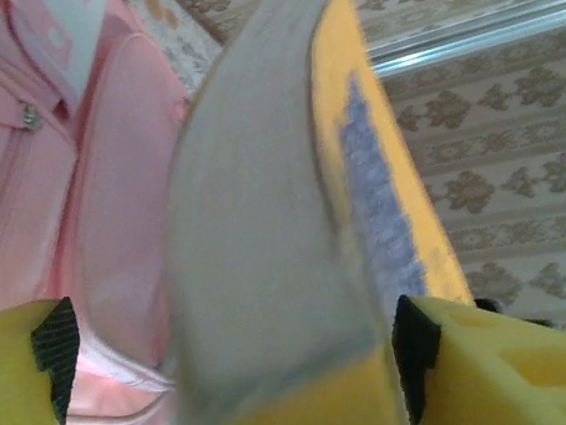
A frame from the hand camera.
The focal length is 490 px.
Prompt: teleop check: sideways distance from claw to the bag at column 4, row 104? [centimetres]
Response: 9.9 to the left

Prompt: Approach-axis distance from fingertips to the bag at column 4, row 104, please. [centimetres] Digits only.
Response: 12.7

